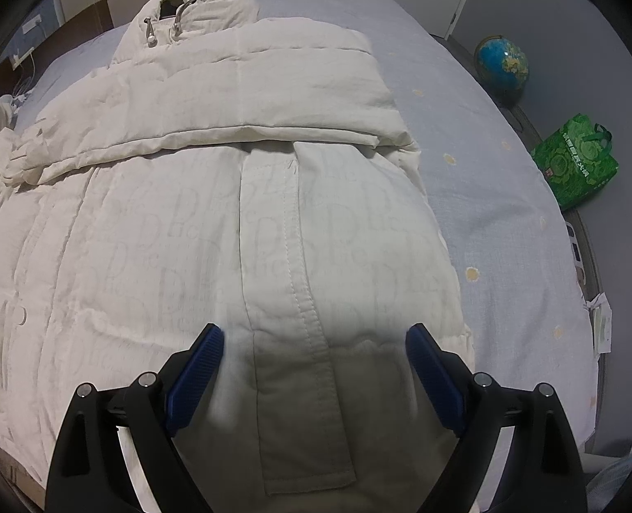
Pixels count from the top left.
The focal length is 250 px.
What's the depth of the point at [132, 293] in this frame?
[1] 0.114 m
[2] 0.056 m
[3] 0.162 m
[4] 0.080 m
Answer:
1
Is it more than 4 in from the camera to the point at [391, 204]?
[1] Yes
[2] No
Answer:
1
